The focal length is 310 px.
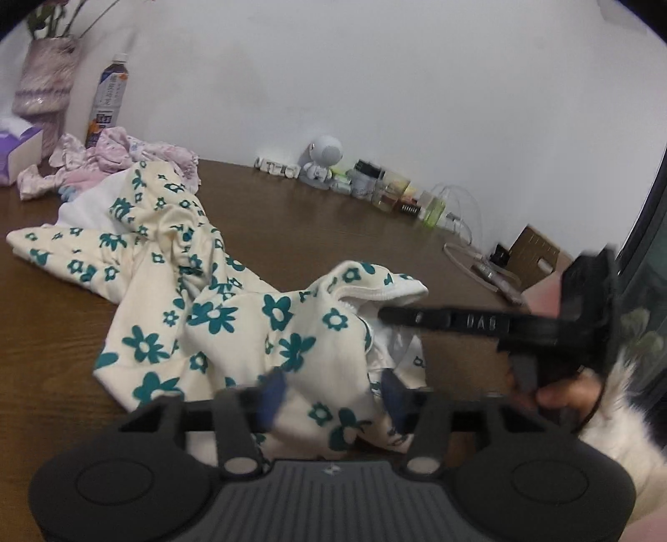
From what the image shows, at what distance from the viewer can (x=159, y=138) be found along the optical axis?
1.720 ft

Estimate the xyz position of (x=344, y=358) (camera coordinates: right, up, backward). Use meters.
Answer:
(0.006, -0.028, -0.154)

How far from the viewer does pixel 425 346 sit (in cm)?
33.7

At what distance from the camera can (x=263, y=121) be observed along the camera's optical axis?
2.040 feet

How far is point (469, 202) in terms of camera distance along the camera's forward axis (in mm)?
1129

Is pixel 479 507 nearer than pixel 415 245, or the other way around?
pixel 479 507

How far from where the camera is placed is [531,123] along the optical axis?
3.186 ft

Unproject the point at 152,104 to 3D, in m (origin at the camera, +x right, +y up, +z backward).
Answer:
(-0.374, 0.409, -0.467)

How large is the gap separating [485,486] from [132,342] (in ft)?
0.632

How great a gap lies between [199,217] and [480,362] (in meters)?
0.360

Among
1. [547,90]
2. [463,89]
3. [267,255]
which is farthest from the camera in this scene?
[547,90]

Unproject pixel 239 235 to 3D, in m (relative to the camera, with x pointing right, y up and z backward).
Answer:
(-0.117, 0.084, -0.375)

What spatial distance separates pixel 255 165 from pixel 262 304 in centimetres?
60.5

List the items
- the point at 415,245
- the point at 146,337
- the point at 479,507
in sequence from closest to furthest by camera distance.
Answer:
the point at 479,507 < the point at 146,337 < the point at 415,245

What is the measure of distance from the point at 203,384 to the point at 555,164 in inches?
67.35

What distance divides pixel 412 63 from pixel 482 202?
70.4 cm

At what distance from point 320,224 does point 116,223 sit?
0.339 metres

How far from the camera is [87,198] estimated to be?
0.256 metres

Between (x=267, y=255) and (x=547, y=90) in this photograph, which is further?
(x=547, y=90)

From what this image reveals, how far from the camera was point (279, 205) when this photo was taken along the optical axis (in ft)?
1.709

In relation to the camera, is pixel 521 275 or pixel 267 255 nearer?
pixel 267 255

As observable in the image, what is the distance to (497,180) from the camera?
1.134m

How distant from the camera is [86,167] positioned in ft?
0.924
